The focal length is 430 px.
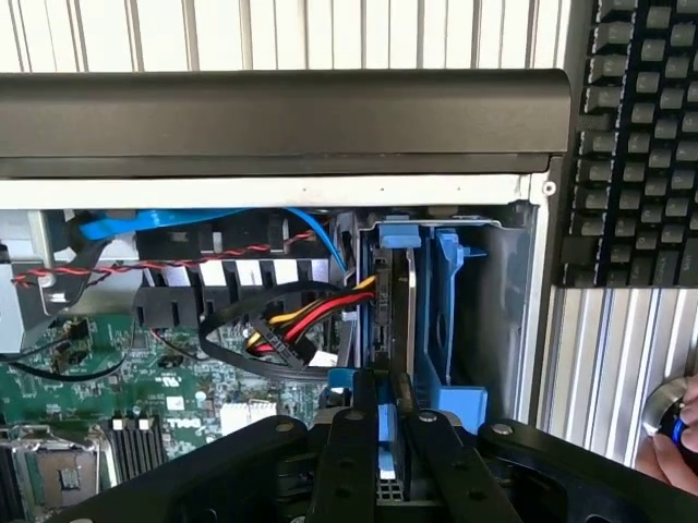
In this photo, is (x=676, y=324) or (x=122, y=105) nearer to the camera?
(x=122, y=105)

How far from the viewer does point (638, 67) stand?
0.919ft

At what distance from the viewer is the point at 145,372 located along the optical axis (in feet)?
1.118

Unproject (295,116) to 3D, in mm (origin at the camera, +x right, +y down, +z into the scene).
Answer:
(-19, -53, 150)

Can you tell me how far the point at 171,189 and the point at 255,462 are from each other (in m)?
0.107

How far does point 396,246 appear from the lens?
17.4cm

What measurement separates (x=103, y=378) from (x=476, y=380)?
0.288 meters

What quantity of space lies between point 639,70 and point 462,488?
316 millimetres

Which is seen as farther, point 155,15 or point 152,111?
point 155,15

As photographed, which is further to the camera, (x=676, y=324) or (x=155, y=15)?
(x=676, y=324)

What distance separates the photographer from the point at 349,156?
0.154m

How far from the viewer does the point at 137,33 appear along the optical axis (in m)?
0.305

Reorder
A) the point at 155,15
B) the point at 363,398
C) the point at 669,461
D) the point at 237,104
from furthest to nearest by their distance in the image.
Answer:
the point at 669,461 > the point at 155,15 > the point at 237,104 > the point at 363,398

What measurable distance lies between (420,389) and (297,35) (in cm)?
25.7

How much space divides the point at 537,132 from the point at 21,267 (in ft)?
0.881

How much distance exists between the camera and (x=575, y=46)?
0.996 feet

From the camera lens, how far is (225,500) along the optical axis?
8.7 cm

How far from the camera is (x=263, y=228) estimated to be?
22.5 cm

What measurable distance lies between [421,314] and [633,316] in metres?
0.239

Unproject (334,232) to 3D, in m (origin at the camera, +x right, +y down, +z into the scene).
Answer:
(-0.008, -0.018, 0.227)

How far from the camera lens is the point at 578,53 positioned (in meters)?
0.302

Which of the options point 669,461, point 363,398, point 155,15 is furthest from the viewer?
point 669,461

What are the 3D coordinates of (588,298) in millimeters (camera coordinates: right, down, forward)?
(198, 26, 352)
